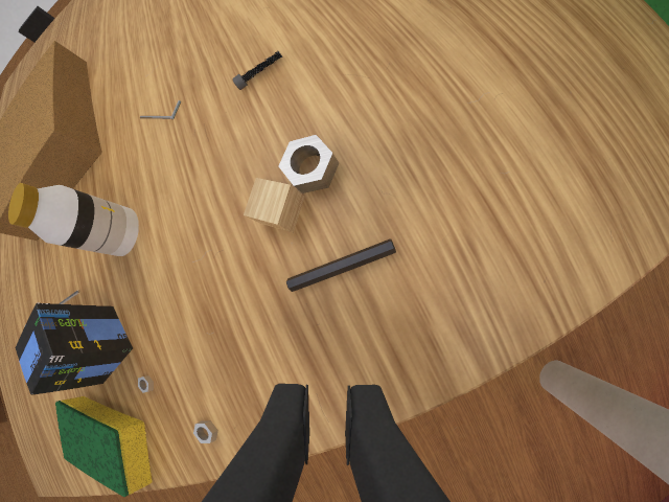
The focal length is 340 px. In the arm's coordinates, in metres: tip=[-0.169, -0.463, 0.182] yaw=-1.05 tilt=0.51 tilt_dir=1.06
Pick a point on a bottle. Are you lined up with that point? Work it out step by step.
Bottle: pixel (74, 219)
Spot straight below the gripper: (375, 358)
Gap right in the picture ~ -0.205 m
Gap up in the picture ~ 0.087 m
Picture right, in the arm's axes = (cos(yaw), sin(yaw)) = (cos(-1.05), sin(-1.05)) = (0.498, -0.867)
Picture up, in the arm's axes = (-sin(yaw), cos(yaw)) = (0.867, 0.498)
Move = gap right * picture right + gap up * picture up = -0.205 * (0.498, -0.867) + 0.087 * (0.867, 0.498) = (-0.027, 0.221) m
Goal = tip + move = (-0.169, -0.463) + (-0.027, 0.221) = (-0.196, -0.242) m
Length of the move = sqrt((-0.027)**2 + 0.221**2) = 0.223 m
Lined up (within 0.02 m)? 0.223 >= 0.02, so no
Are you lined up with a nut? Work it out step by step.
Nut: pixel (300, 155)
Spot straight below the gripper: (375, 358)
Gap right in the picture ~ -0.049 m
Gap up in the picture ~ 0.132 m
Picture right, in the arm's axes = (cos(yaw), sin(yaw)) = (cos(-1.05), sin(-1.05)) = (0.498, -0.867)
Picture up, in the arm's axes = (-sin(yaw), cos(yaw)) = (0.867, 0.498)
Move = gap right * picture right + gap up * picture up = -0.049 * (0.498, -0.867) + 0.132 * (0.867, 0.498) = (0.090, 0.108) m
Goal = tip + move = (-0.169, -0.463) + (0.090, 0.108) = (-0.079, -0.355) m
Length of the move = sqrt(0.090**2 + 0.108**2) = 0.141 m
Lined up (within 0.02 m)? 0.141 >= 0.02, so no
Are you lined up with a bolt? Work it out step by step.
Bolt: pixel (244, 80)
Spot straight below the gripper: (375, 358)
Gap right in the picture ~ -0.101 m
Gap up in the picture ~ 0.209 m
Picture right, in the arm's axes = (cos(yaw), sin(yaw)) = (cos(-1.05), sin(-1.05)) = (0.498, -0.867)
Picture up, in the arm's axes = (-sin(yaw), cos(yaw)) = (0.867, 0.498)
Move = gap right * picture right + gap up * picture up = -0.101 * (0.498, -0.867) + 0.209 * (0.867, 0.498) = (0.131, 0.192) m
Goal = tip + move = (-0.169, -0.463) + (0.131, 0.192) = (-0.038, -0.271) m
Length of the move = sqrt(0.131**2 + 0.192**2) = 0.232 m
Lined up (within 0.02 m)? 0.232 >= 0.02, so no
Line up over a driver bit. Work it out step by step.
Driver bit: pixel (341, 265)
Spot straight below the gripper: (375, 358)
Gap right in the picture ~ -0.020 m
Gap up in the picture ~ 0.058 m
Picture right, in the arm's axes = (cos(yaw), sin(yaw)) = (cos(-1.05), sin(-1.05)) = (0.498, -0.867)
Picture up, in the arm's axes = (-sin(yaw), cos(yaw)) = (0.867, 0.498)
Move = gap right * picture right + gap up * picture up = -0.020 * (0.498, -0.867) + 0.058 * (0.867, 0.498) = (0.040, 0.046) m
Goal = tip + move = (-0.169, -0.463) + (0.040, 0.046) = (-0.129, -0.417) m
Length of the move = sqrt(0.040**2 + 0.046**2) = 0.061 m
Lined up before the move (within 0.02 m)? 0.061 >= 0.02, so no
